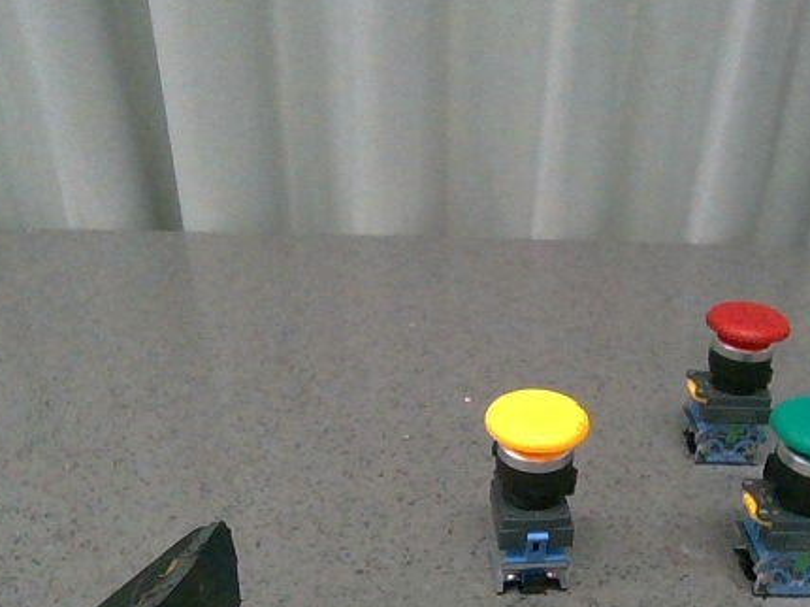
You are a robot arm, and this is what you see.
Counting only the direction the gripper points, the yellow button at (535, 485) is ahead of the jaw tips by 14.7 centimeters.
Counting only the direction the gripper points, the green button at (803, 517) is ahead of the jaw tips by 14.5 centimeters.
Relative to the jaws, the side-to-side position of the yellow button at (535, 485) is 2.2 centimeters to the right.
Centering the tool tip on the green button at (803, 517) calls for a sideways translation of 12.6 centimeters to the right.
